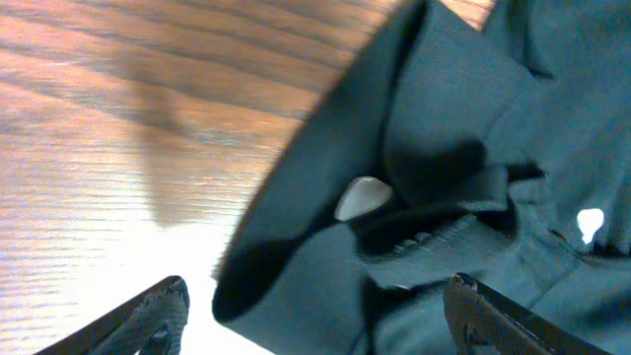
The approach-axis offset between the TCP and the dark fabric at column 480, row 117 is 10.8 cm.
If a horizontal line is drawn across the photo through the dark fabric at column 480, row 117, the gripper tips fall below it.
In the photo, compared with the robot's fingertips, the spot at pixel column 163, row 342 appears lower.
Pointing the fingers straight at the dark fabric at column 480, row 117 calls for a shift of 9.3 cm right and 2.3 cm up.
